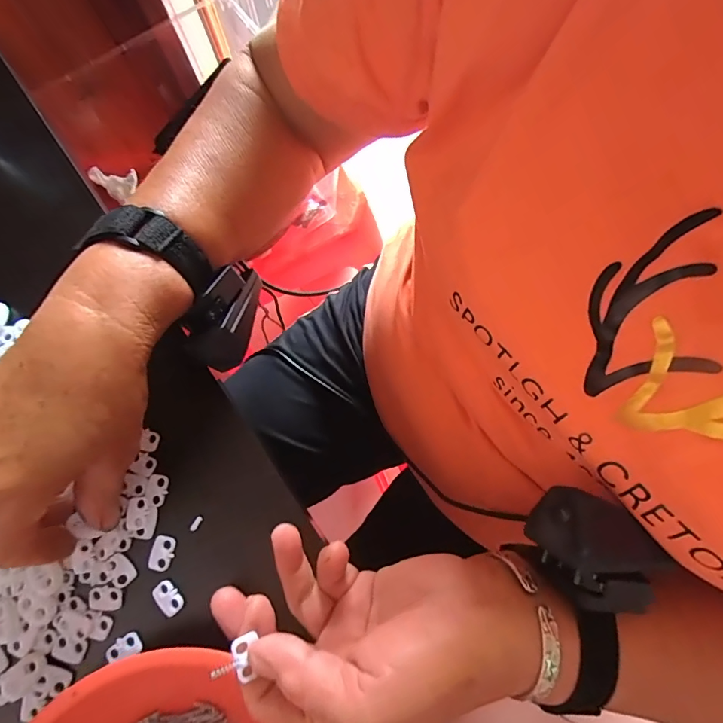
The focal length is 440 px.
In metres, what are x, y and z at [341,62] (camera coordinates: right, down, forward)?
(-0.010, -0.148, 0.219)

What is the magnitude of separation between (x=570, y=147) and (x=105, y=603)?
0.320 meters

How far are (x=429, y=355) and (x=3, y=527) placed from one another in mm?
239

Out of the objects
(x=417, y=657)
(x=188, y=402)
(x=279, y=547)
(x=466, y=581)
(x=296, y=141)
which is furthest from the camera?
(x=188, y=402)

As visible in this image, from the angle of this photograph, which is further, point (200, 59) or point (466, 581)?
point (200, 59)

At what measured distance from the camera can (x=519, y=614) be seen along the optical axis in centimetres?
18.5

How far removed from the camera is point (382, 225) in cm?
63.8

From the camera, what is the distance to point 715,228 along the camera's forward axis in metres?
0.146

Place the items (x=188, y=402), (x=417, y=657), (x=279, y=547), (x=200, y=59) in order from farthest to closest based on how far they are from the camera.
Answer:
(x=200, y=59) → (x=188, y=402) → (x=279, y=547) → (x=417, y=657)

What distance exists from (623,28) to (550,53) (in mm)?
21

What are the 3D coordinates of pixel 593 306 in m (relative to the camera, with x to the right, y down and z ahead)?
(0.092, -0.022, 0.176)

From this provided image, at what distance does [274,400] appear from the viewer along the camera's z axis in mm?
408

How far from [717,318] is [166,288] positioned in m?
0.236

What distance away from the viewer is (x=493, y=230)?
0.189 meters

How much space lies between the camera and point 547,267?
7.18 inches

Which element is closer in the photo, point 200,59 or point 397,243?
point 397,243

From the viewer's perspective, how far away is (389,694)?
0.538 feet

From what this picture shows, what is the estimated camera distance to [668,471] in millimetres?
177

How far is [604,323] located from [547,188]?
0.057 m

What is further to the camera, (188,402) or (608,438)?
(188,402)

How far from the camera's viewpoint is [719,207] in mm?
144

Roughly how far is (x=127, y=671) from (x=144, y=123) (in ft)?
2.554

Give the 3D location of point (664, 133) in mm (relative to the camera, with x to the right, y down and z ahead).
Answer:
(99, -74, 145)
